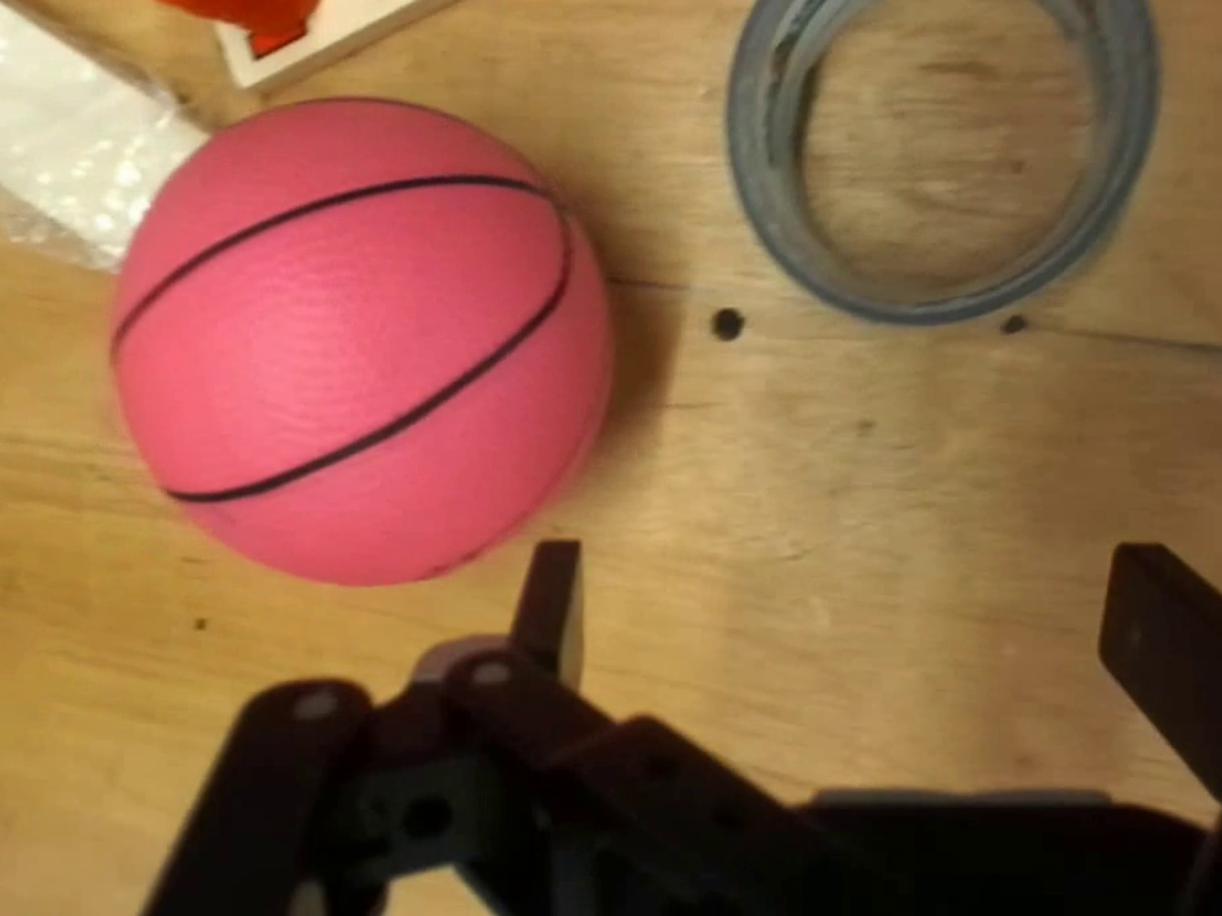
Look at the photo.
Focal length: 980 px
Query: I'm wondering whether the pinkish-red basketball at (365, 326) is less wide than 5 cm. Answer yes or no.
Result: no
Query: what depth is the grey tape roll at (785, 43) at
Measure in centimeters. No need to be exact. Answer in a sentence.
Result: The grey tape roll at (785, 43) sits 22 cm from the camera.
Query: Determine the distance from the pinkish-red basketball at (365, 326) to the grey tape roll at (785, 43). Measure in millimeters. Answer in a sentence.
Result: The distance of the pinkish-red basketball at (365, 326) from the grey tape roll at (785, 43) is about 114 mm.
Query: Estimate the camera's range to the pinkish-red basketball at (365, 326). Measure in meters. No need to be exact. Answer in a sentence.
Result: The z-distance from the camera to the pinkish-red basketball at (365, 326) is 0.20 m.
